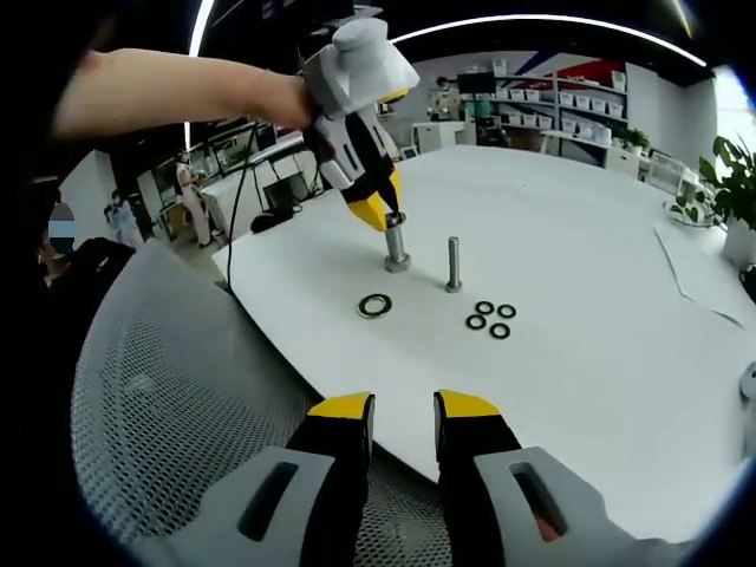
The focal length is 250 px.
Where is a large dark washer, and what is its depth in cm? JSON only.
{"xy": [376, 306], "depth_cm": 25.7}
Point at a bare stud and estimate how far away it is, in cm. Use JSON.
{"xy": [454, 262], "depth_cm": 23.8}
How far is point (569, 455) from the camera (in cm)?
10.4
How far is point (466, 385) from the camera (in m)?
0.170
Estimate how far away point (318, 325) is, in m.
0.248
